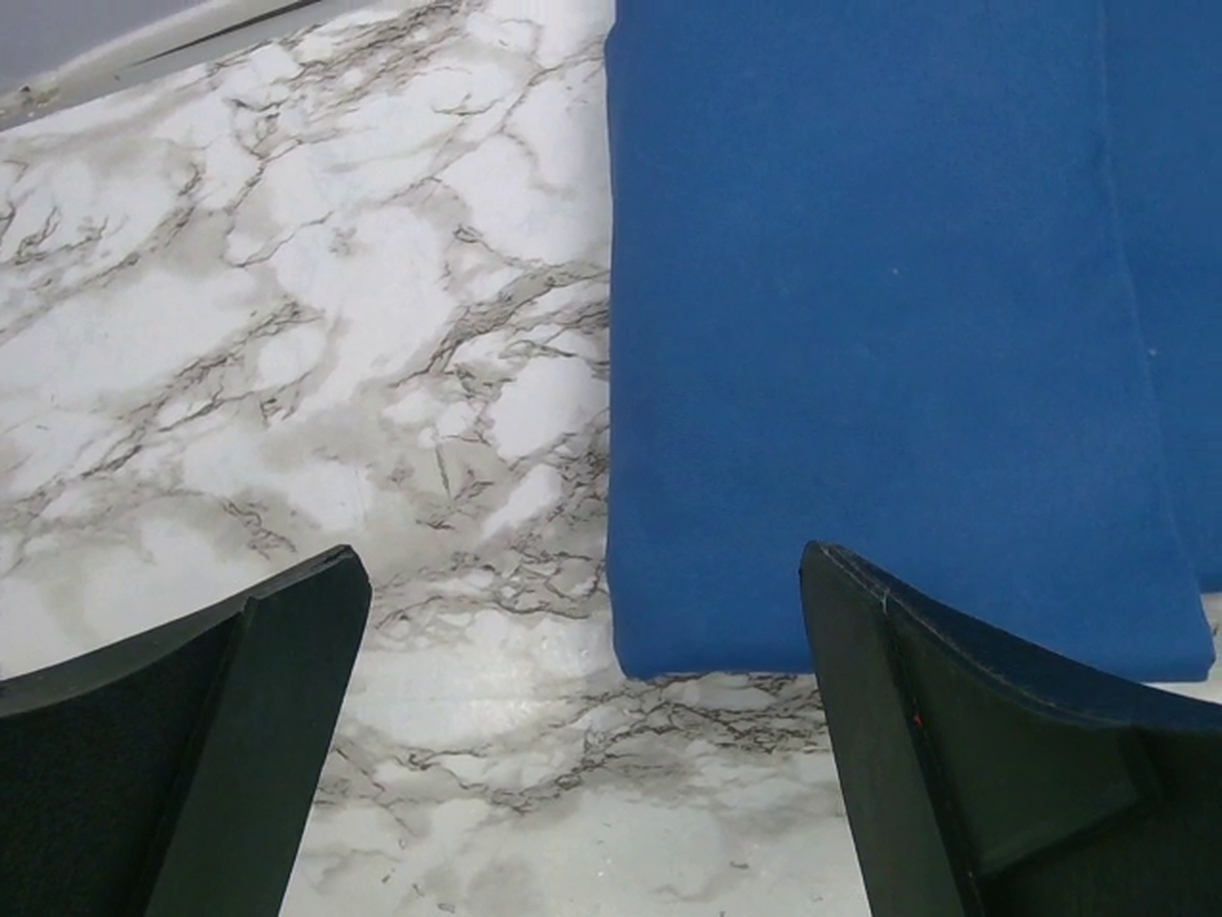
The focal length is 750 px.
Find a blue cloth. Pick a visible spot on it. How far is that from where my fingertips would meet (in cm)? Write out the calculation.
Where the fingertips would meet: at (581, 561), depth ≈ 14.9 cm
Blue cloth: at (881, 354), depth ≈ 23.7 cm
Ahead = object depth − fingertip depth = 23.7 − 14.9 = 8.8 cm
Right of the fingertips ≈ 9.1 cm
Down from the fingertips ≈ -5.5 cm
Straight-line distance = √(ahead² + right² + down²) = √(8.8² + 9.1² + (-5.5)²) = 13.8 cm
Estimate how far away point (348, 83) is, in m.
0.382
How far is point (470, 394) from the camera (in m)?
0.329
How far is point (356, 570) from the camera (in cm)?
14.4
